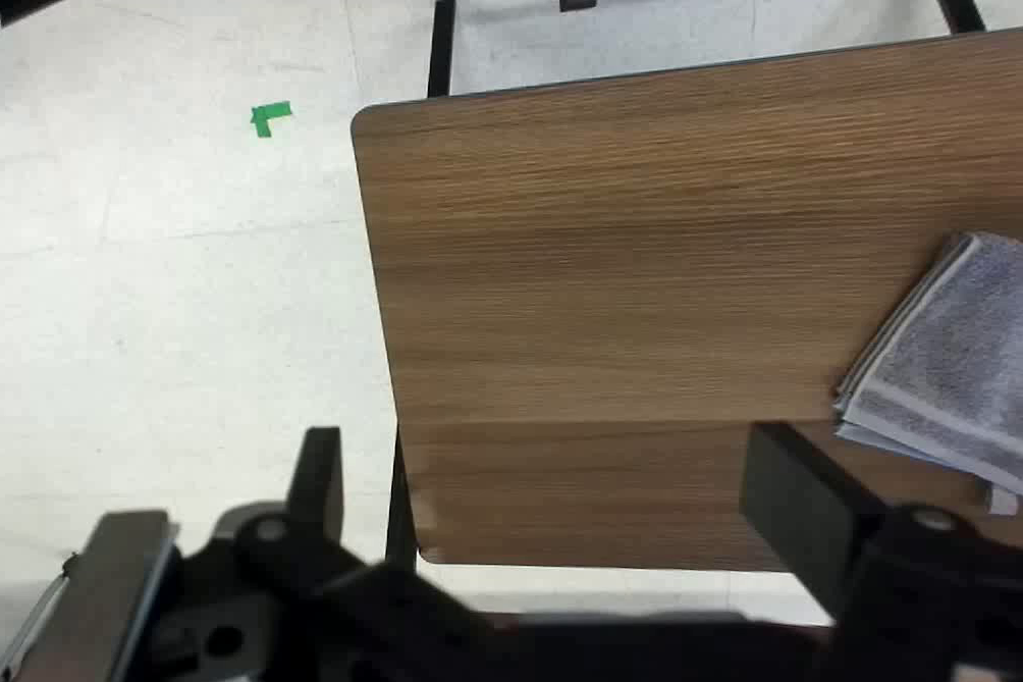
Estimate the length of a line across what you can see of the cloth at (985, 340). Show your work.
True size ≈ 18.4 cm
Endpoints: (940, 465), (1021, 243)
Apparent size = √((1021 - 940)² + (465 - 243)²) = 236 px
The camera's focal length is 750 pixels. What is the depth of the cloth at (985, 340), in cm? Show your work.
Distance = focal length · true size / apparent size = 750 · 18.4 / 236 = 58.5 cm
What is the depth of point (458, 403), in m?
0.688
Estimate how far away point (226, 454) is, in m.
1.652
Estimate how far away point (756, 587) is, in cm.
157.8
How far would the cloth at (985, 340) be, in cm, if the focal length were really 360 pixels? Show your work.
Distance = focal length · true size / apparent size = 360 · 18.4 / 236 = 28.1 cm
